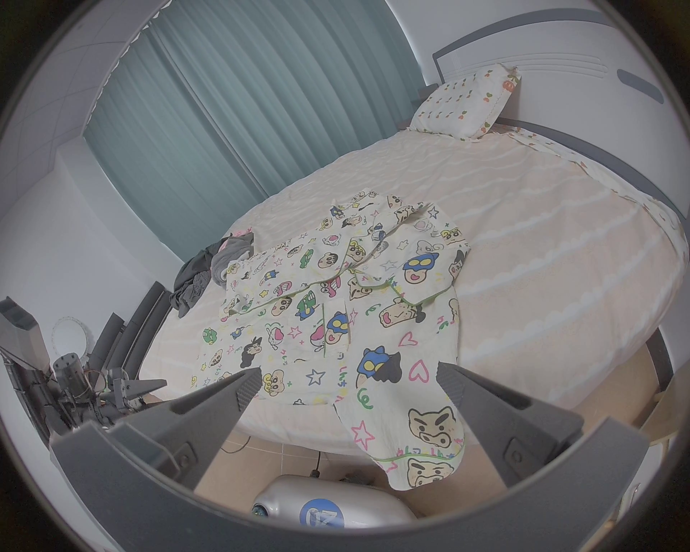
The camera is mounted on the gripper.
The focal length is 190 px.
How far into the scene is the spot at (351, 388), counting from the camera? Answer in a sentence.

The spot at (351, 388) sits 19.7cm from the camera.

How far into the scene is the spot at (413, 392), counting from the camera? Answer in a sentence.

The spot at (413, 392) sits 15.5cm from the camera.

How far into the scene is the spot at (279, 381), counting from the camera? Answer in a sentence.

The spot at (279, 381) sits 24.4cm from the camera.

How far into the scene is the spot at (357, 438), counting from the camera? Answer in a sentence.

The spot at (357, 438) sits 14.6cm from the camera.

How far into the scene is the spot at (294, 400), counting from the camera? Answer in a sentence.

The spot at (294, 400) sits 21.6cm from the camera.

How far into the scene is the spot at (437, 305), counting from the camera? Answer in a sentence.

The spot at (437, 305) sits 20.5cm from the camera.

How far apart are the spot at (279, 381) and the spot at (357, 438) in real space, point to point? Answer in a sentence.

The straight-line distance between the spot at (279, 381) and the spot at (357, 438) is 14.5cm.

